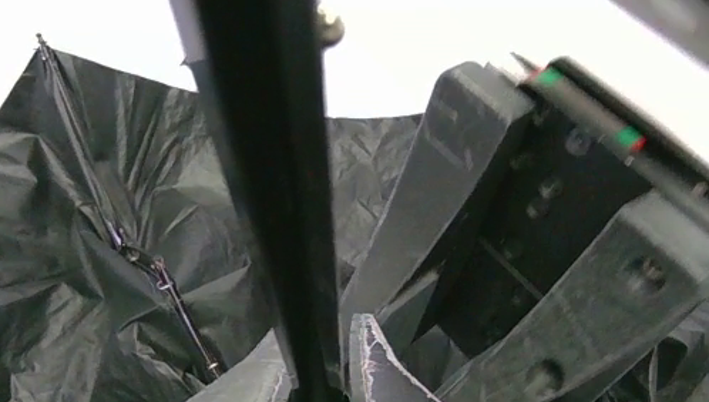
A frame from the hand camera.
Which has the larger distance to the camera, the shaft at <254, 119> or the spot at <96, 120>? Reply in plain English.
I think the spot at <96, 120>.
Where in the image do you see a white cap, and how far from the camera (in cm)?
I don't see a white cap.
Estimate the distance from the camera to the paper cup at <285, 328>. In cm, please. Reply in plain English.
I don't see the paper cup anywhere in the frame.
